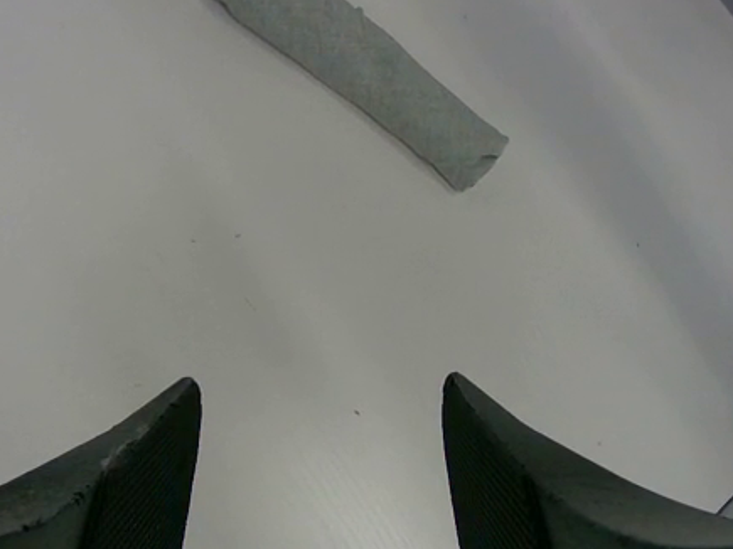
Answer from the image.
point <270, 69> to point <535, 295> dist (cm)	25.3
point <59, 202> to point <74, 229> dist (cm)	2.0
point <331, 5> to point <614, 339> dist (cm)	31.9
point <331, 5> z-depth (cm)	46.8
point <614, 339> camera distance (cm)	50.4
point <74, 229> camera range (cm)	39.3
